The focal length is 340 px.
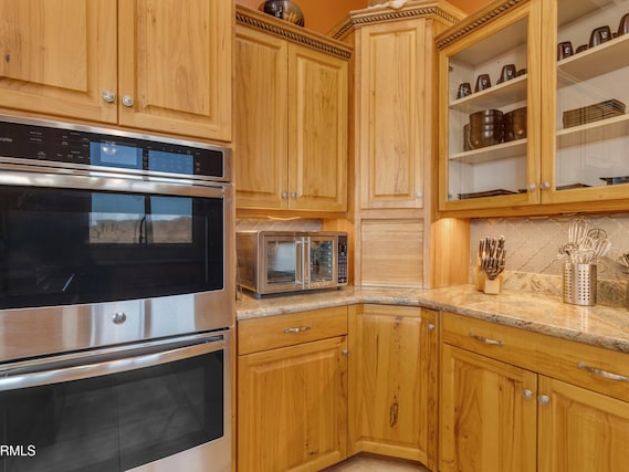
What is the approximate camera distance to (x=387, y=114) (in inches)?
79.3

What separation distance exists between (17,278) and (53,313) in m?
0.14

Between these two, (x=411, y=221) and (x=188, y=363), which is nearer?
(x=188, y=363)

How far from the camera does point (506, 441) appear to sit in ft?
4.49

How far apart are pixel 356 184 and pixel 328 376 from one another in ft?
3.55

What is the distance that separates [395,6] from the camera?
195 cm

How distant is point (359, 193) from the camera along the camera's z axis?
2054mm

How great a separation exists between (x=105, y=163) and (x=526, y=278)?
2.06 meters

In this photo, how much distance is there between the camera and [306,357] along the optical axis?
162 centimetres

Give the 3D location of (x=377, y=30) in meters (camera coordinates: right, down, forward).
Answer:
(0.37, -1.20, 2.01)

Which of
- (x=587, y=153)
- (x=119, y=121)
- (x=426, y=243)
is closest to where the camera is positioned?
(x=119, y=121)

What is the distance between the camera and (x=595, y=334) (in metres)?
1.12

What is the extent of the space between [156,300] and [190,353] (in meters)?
0.24

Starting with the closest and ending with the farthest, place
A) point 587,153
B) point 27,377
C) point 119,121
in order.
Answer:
point 27,377 < point 119,121 < point 587,153

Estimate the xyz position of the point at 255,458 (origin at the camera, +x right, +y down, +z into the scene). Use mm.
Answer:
(-255, 963, 1484)

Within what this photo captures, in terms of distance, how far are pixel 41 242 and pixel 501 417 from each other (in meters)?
1.75

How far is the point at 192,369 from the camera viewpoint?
127cm

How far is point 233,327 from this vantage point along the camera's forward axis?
138cm

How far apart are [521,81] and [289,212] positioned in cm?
134

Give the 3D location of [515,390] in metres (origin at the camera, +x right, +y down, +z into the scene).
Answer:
(0.78, 0.60, 1.33)

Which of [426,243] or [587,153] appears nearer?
[587,153]

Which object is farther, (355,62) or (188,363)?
(355,62)

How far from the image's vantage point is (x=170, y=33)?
123 centimetres
